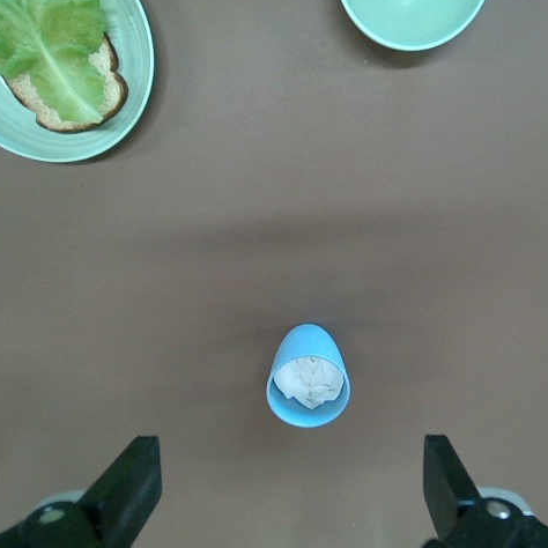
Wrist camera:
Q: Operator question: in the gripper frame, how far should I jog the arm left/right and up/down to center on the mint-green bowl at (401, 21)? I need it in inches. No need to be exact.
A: Move 3 inches right and 11 inches up.
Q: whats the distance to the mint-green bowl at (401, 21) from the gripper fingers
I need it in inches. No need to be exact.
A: About 16 inches.
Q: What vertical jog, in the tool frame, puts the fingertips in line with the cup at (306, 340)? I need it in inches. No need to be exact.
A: Move 1 inch down.
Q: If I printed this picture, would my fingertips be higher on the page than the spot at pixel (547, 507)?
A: Yes.
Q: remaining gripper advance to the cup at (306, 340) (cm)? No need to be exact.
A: 28 centimeters or so.
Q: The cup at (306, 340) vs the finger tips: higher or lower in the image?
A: The cup at (306, 340) is higher in the image.
